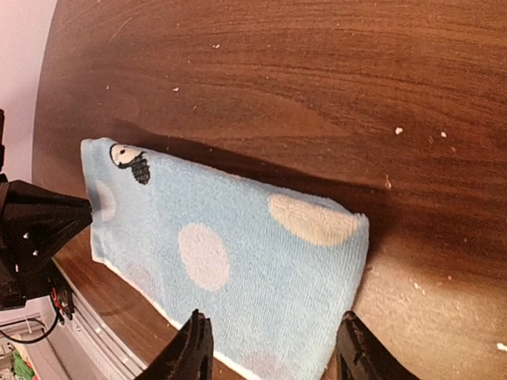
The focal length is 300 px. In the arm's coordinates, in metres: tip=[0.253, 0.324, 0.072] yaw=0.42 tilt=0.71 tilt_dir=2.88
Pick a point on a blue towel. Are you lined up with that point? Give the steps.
Blue towel: at (259, 255)
Where the gripper would land if it went straight down: (330, 282)
Error right in the picture ≈ -0.040 m
Error up in the picture ≈ 0.009 m
Picture right, in the arm's axes = (cos(yaw), sin(yaw)) = (cos(0.42), sin(0.42)) = (0.913, 0.408)
Picture up, in the arm's axes = (-sin(yaw), cos(yaw)) = (-0.408, 0.913)
Move = error right · picture right + error up · picture up = -0.040 · (0.913, 0.408) + 0.009 · (-0.408, 0.913) = (-0.040, -0.008) m
Goal = tip + move = (0.253, 0.324) + (-0.040, -0.008) = (0.213, 0.316) m
Length of the move = √((-0.040)² + (-0.008)²) = 0.041 m
Lined up (within 0.02 m)? 0.041 ≥ 0.02, so no
